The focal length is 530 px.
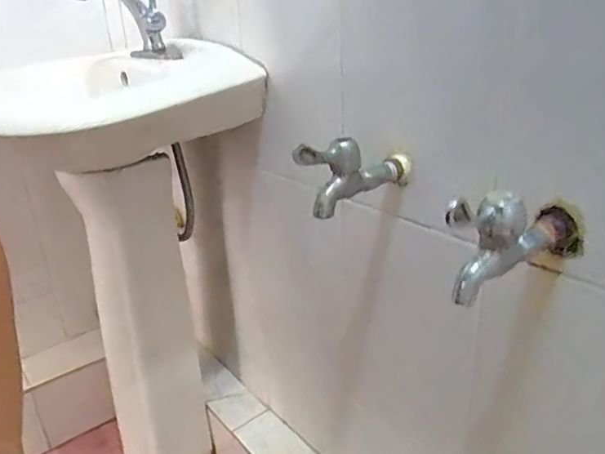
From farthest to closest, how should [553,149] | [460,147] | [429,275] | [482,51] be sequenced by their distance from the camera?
[429,275] → [460,147] → [482,51] → [553,149]

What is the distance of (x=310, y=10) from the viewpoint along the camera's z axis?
60.8 cm

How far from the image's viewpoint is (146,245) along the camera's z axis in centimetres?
86.4

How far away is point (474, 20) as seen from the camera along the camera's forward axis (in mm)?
431

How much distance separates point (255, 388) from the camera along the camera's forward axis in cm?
96.7

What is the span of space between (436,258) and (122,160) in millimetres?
560

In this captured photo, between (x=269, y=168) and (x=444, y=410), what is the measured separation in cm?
39.1

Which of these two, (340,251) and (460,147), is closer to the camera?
(460,147)

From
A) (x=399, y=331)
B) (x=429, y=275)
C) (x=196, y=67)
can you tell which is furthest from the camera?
(x=196, y=67)

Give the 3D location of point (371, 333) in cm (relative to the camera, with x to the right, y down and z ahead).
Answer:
(9.0, 13.8, 68.3)

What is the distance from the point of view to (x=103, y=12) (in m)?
0.98

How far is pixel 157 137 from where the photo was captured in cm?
84.9

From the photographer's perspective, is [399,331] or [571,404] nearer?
[571,404]

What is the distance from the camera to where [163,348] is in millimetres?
892

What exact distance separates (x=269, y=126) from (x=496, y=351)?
1.326 feet

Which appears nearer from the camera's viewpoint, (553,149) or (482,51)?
(553,149)

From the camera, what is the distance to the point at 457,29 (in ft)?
1.49

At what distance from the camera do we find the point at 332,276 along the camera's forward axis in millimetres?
713

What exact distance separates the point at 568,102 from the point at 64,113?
2.650 ft

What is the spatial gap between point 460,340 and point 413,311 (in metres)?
0.07

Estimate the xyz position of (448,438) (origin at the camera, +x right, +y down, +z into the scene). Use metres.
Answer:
(0.177, 0.257, 0.637)

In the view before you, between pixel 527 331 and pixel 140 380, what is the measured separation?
0.64 meters

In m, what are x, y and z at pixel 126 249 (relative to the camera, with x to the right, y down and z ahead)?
(-0.279, 0.036, 0.845)
